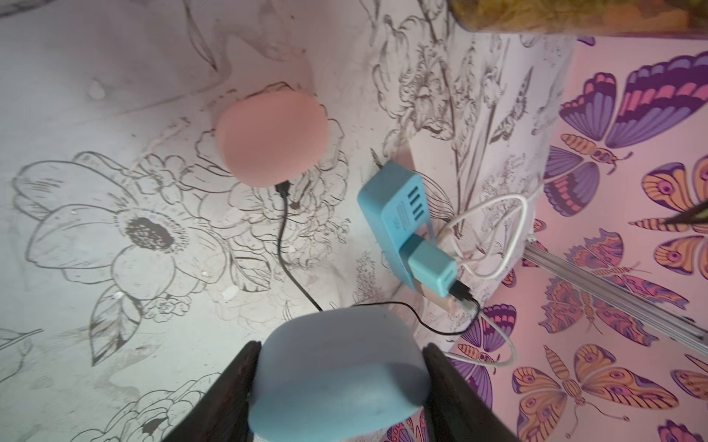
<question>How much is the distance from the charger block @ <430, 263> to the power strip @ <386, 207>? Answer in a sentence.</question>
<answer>The vector from the charger block @ <430, 263> to the power strip @ <386, 207> has a length of 64 mm.</answer>
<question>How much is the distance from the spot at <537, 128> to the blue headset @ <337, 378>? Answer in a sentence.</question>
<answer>The 3D distance between the spot at <537, 128> and the blue headset @ <337, 378> comes to 498 mm.</answer>
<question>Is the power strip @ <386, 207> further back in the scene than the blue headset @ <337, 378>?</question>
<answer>Yes.</answer>
